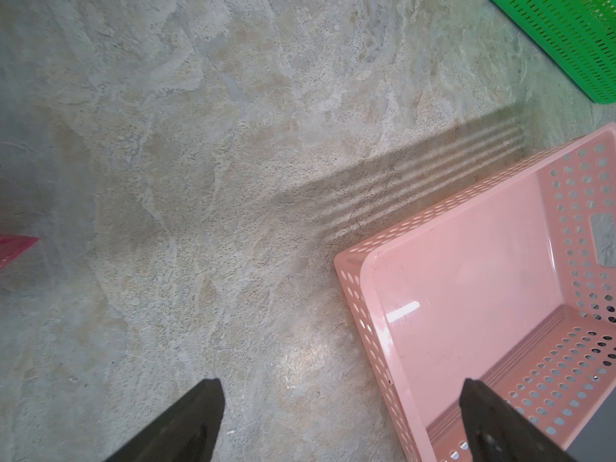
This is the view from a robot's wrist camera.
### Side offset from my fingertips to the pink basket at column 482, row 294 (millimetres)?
right 165mm

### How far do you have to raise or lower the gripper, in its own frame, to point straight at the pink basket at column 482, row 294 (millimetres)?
down 105mm

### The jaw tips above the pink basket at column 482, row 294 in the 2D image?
no

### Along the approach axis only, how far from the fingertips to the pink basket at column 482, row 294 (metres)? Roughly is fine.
0.18m

